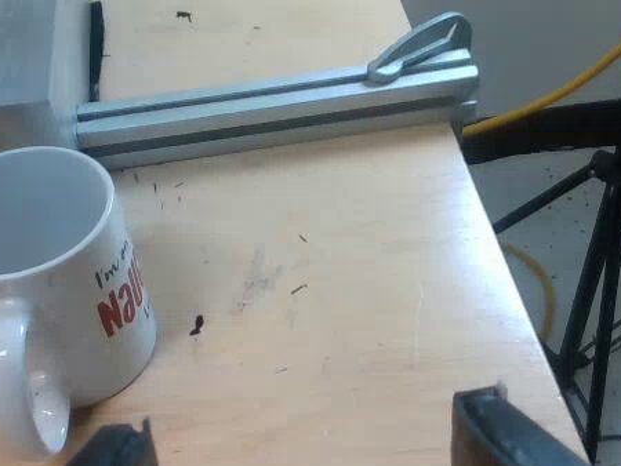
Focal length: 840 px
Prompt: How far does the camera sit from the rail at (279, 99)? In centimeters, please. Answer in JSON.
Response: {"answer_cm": 50}

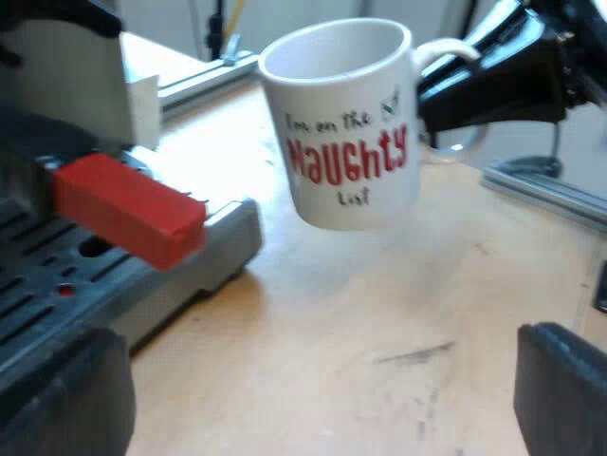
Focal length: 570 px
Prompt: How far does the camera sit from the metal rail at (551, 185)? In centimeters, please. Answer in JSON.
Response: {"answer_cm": 60}

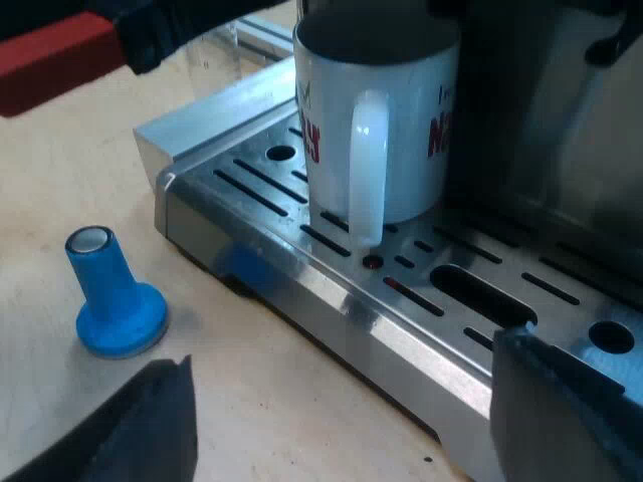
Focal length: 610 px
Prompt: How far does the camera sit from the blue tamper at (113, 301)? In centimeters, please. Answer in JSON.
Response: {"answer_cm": 33}

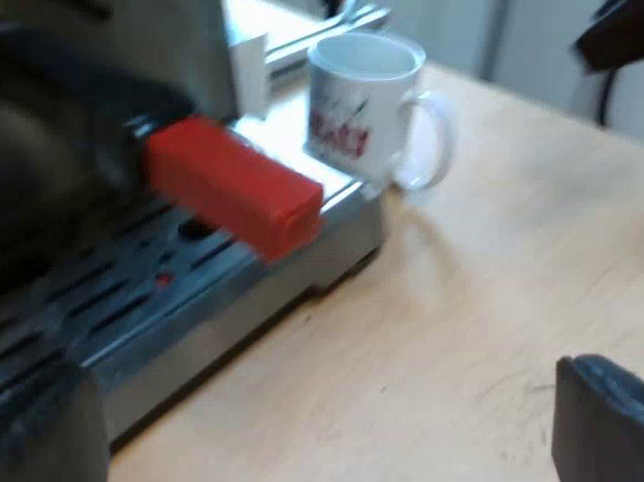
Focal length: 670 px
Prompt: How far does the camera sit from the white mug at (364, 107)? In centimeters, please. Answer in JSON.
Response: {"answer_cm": 46}

